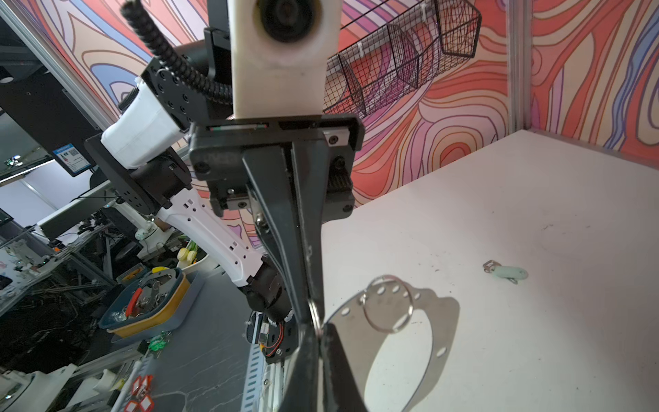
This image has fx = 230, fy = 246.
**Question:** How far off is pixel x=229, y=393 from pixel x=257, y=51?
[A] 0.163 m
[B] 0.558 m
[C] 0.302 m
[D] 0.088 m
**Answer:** [B]

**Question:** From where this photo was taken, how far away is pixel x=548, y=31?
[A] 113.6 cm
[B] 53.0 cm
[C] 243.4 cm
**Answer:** [B]

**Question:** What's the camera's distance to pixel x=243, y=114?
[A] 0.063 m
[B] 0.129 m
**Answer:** [B]

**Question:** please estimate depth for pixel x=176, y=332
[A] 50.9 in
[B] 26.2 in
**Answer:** [B]

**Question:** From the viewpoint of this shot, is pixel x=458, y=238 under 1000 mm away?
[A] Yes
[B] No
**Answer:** [A]

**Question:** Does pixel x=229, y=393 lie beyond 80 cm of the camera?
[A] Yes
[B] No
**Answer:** [B]

